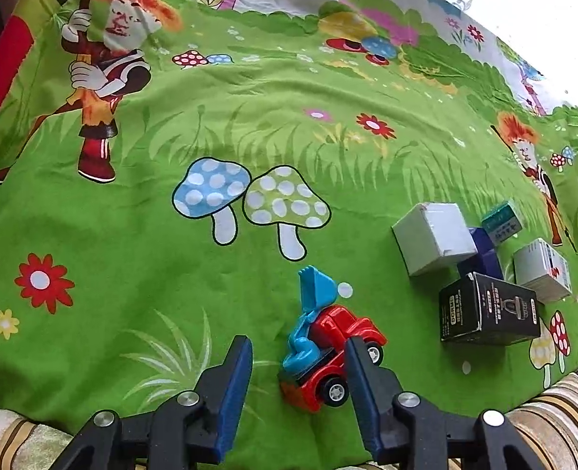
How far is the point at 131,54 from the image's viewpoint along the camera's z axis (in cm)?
21.2

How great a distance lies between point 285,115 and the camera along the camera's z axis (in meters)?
0.236

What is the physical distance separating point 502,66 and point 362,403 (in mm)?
656

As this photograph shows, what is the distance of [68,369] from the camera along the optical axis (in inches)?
3.84

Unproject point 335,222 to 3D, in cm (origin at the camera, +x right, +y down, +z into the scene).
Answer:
(3.1, -0.9, 19.4)

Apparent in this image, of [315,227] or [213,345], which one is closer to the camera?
[213,345]

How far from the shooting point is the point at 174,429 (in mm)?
59

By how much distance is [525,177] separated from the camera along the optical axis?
1.086 feet

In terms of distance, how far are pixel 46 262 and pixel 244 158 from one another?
0.468ft

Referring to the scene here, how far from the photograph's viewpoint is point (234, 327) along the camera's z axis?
146mm

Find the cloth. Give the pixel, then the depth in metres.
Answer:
(121, 328), 0.121 metres

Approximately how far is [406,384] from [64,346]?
19.2 centimetres

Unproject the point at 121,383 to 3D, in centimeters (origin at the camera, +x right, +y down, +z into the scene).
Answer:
(-8.0, 6.7, 10.8)

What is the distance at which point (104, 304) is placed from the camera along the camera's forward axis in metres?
0.122

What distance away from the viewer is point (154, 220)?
157 millimetres

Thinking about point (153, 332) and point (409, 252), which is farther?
point (409, 252)

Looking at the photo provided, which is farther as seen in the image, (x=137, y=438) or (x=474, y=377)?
(x=474, y=377)

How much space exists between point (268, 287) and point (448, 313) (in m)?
0.122
